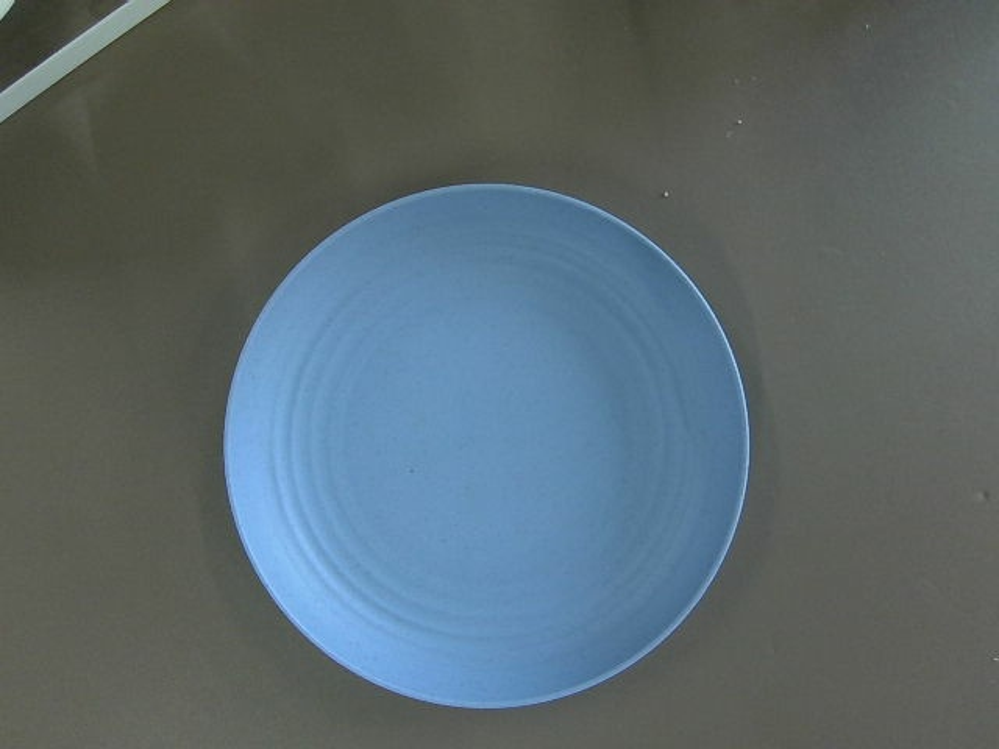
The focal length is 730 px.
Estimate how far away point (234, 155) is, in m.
0.338
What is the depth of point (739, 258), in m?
0.341
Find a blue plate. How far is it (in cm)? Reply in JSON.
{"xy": [487, 433], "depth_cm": 33.6}
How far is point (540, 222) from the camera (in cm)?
32.7
